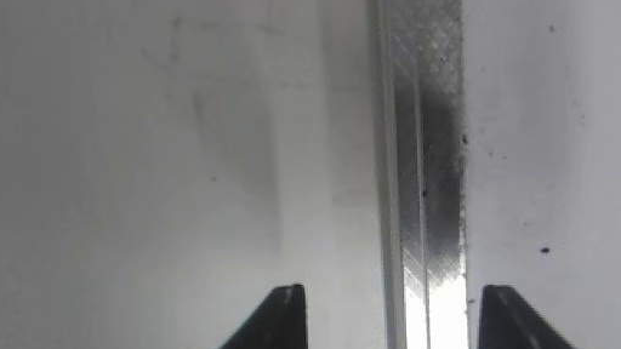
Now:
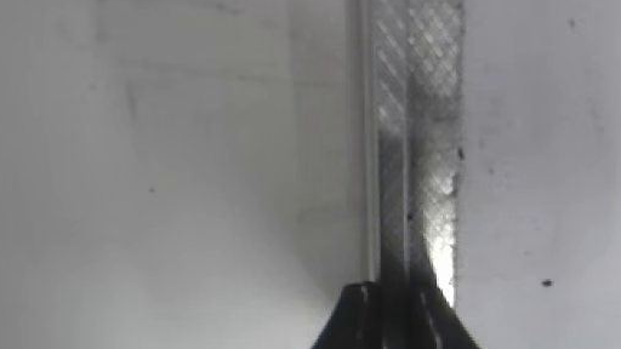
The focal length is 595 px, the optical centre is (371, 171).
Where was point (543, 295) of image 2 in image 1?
[543, 260]
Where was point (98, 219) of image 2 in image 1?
[173, 205]
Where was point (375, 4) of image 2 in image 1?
[388, 21]
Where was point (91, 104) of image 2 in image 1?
[167, 111]
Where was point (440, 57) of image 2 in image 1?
[445, 60]
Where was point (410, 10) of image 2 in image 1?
[418, 24]
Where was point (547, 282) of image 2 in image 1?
[545, 250]
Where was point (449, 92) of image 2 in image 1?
[453, 89]
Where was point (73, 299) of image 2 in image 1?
[153, 272]
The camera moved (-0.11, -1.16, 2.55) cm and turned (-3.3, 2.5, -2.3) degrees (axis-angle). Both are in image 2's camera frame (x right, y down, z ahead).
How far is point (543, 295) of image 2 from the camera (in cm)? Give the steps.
Same point in image 1: (543, 260)
Lens distortion: small
With the camera's turn undone = (543, 260) rotated by (3.3, -2.5, 2.3) degrees = (511, 231)
Shift in y = 231 - 295 = -64 px
Pixels from centre = 231 - 171 = 60 px
Depth = (focal length * move down - pixels from centre * move ahead) / shift = (595 * (-1.16) - 60 * 2.55) / (-64) = (-690.2 - 153) / (-64) = -843.2 / (-64) = 13.2 cm
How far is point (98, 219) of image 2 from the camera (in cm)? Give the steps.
Same point in image 1: (173, 205)
Lens distortion: small
With the camera's turn undone = (173, 205) rotated by (3.3, -2.5, 2.3) degrees = (143, 162)
Shift in y = 162 - 219 = -57 px
Pixels from centre = 162 - 171 = -9 px
Depth = (focal length * move down - pixels from centre * move ahead) / shift = (595 * (-1.16) - (-9) * 2.55) / (-57) = (-690.2 - (-22.95)) / (-57) = -667.25 / (-57) = 11.7 cm
